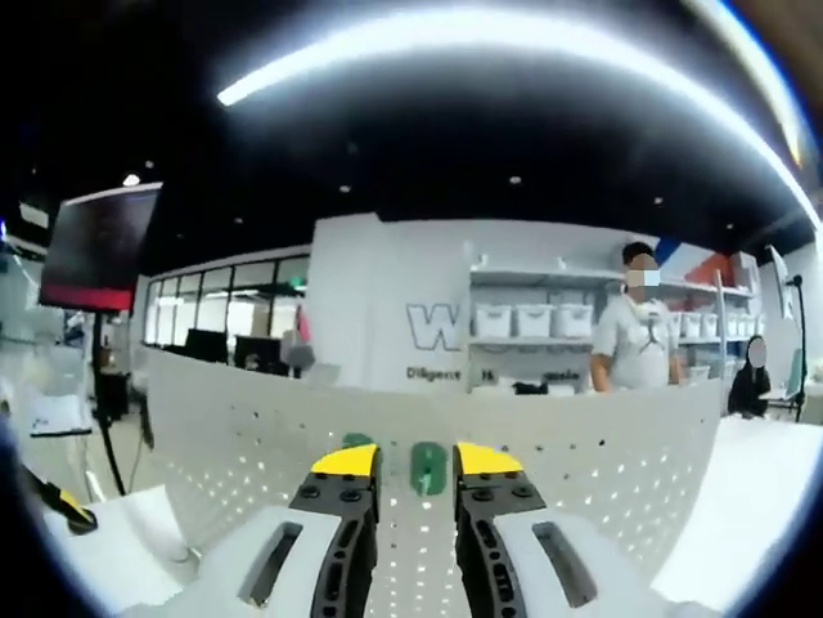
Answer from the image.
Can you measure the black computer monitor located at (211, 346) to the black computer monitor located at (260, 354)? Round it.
31 inches

